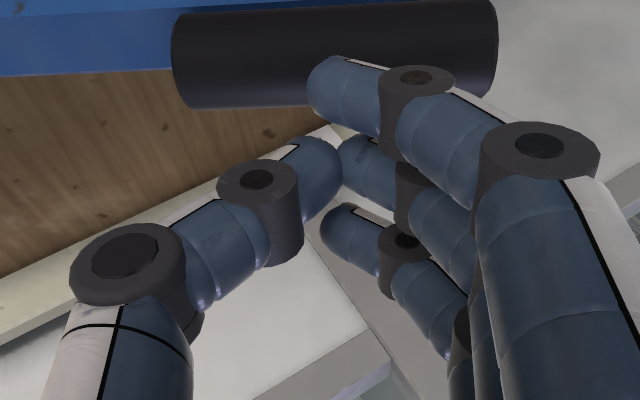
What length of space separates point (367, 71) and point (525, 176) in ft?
0.16

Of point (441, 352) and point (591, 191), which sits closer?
point (591, 191)

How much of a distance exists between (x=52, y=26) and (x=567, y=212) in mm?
179

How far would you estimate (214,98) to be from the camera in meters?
0.16

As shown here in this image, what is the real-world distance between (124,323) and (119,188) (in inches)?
19.42

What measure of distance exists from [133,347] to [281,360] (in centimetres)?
44.9

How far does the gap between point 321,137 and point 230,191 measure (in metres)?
0.51

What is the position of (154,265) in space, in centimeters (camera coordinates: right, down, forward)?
(-3.1, 1.2, 9.0)

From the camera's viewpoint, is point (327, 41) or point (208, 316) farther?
point (208, 316)

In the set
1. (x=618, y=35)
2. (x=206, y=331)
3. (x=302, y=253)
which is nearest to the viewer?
(x=206, y=331)

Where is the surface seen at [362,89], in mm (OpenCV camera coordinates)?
(9, -24, 105)

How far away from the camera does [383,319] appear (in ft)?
1.68

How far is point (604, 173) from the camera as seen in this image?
62.0 centimetres

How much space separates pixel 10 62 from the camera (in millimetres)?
183

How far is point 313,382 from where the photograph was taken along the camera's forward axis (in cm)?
48.0

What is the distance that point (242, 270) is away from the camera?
10.4 cm

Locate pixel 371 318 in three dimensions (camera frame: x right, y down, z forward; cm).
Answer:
(5.5, 12.7, 51.4)

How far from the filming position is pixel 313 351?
19.86 inches

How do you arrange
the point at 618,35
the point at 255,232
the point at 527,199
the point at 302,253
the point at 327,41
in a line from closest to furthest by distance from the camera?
the point at 527,199 < the point at 255,232 < the point at 327,41 < the point at 302,253 < the point at 618,35

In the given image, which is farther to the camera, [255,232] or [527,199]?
[255,232]

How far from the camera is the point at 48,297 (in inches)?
19.98

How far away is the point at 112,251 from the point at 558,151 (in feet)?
0.27

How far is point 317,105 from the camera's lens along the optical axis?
11.5 cm
